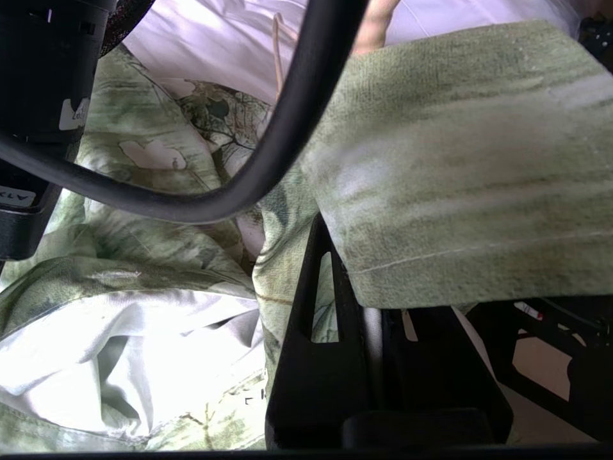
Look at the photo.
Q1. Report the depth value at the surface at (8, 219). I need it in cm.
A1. That's 13.0 centimetres.

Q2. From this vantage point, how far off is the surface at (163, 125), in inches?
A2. Roughly 14.6 inches.

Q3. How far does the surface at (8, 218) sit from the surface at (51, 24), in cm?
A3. Looks like 5.9 centimetres.

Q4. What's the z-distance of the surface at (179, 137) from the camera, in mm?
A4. Approximately 374 millimetres.

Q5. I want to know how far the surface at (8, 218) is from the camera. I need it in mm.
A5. 130 millimetres, roughly.

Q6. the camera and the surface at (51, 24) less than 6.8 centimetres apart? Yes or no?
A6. no

